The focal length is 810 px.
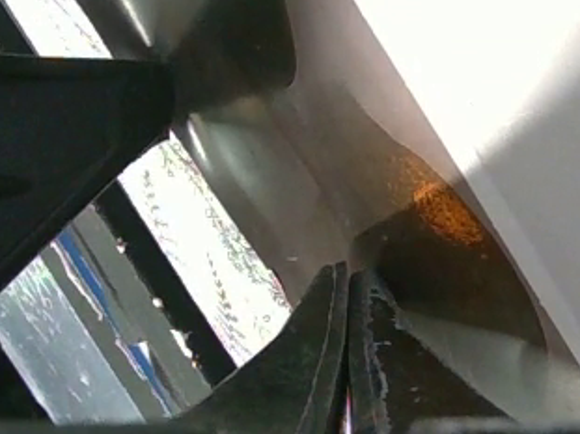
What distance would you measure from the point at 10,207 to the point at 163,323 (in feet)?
0.478

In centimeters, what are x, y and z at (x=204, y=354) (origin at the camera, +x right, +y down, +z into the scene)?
(-2.9, 4.7, 28.1)

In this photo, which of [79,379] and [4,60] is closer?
[4,60]

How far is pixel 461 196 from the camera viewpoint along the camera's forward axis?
11.5 centimetres

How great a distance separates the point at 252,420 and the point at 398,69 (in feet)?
0.182

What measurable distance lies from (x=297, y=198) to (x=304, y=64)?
35 mm

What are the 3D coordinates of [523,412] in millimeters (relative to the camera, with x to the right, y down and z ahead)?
(39, 33, 133)

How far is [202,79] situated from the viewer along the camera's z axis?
0.543ft

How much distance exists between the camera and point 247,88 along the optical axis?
0.501 ft

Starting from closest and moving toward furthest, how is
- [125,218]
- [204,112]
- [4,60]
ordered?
[4,60]
[204,112]
[125,218]

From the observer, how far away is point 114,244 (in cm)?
28.7

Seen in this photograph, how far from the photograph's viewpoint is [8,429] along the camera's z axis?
0.036 m

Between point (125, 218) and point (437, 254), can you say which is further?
point (125, 218)

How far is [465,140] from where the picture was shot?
0.354ft

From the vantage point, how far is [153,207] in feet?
0.773

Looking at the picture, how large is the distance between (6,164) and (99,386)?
32.0 centimetres

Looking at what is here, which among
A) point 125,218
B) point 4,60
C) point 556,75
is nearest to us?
point 556,75

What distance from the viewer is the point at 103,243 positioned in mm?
301

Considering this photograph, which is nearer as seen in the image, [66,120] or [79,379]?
[66,120]

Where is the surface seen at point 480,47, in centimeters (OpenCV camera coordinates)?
(2.4, -2.1, 9.8)

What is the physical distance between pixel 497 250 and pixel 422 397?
0.037 metres

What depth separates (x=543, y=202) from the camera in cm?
10.1

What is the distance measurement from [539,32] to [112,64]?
9.2cm
